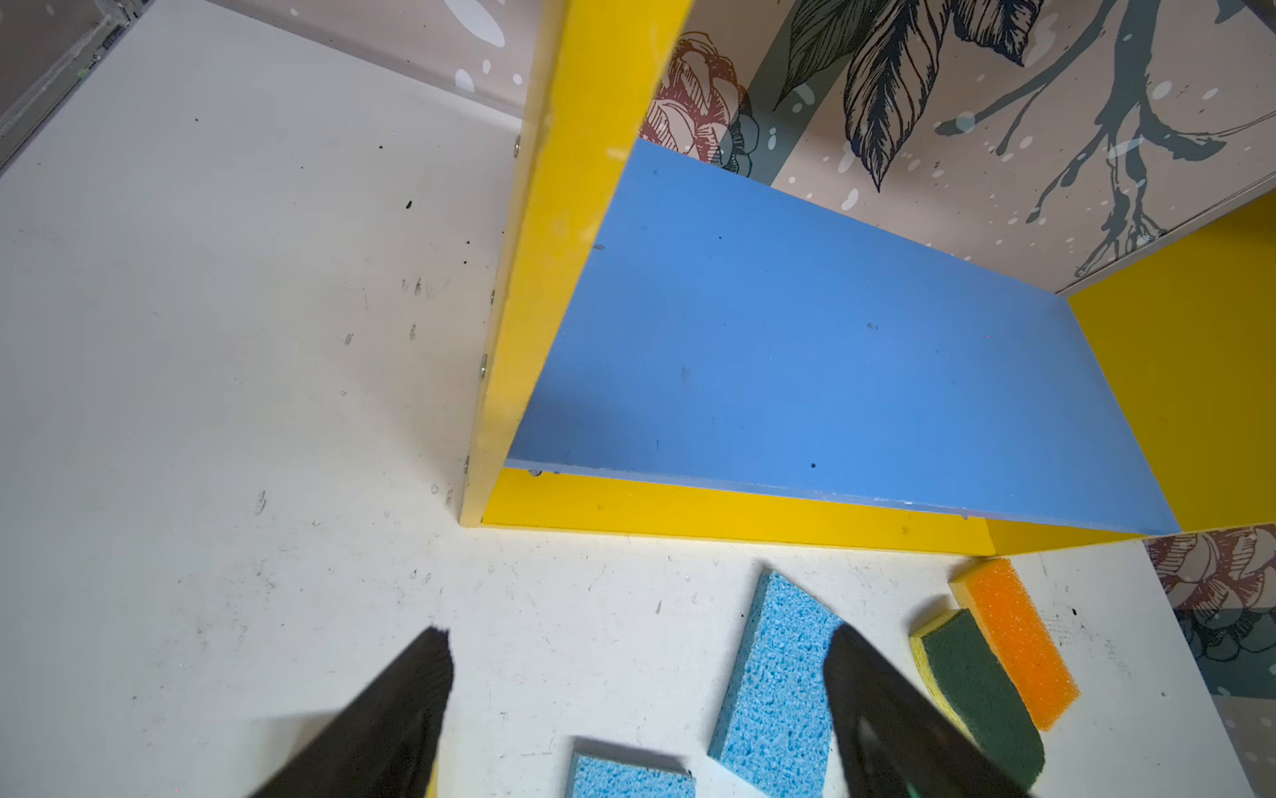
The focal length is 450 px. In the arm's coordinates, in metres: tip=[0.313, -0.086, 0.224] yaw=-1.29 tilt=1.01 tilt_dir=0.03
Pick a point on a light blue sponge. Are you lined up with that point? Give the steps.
Light blue sponge: at (773, 733)
Going straight down, the gripper lands at: (499, 648)
Error right in the image ≈ 0.178 m
Error up in the image ≈ -0.047 m
Image right, in the arm's axes = (cos(yaw), sin(yaw)) = (cos(-1.29), sin(-1.29)) = (0.277, -0.961)
Image up, in the arm's axes = (-sin(yaw), cos(yaw)) = (0.961, 0.277)
Move = error right × image right + error up × image up = 0.178 × (0.277, -0.961) + (-0.047) × (0.961, 0.277) = (0.004, -0.184) m
New position = tip + move = (0.313, -0.086) + (0.004, -0.184) = (0.317, -0.270) m
Distance to move = √(0.004² + (-0.184)²) = 0.184 m
Lined up (within 0.02 m)? 0.184 ≥ 0.02, so no
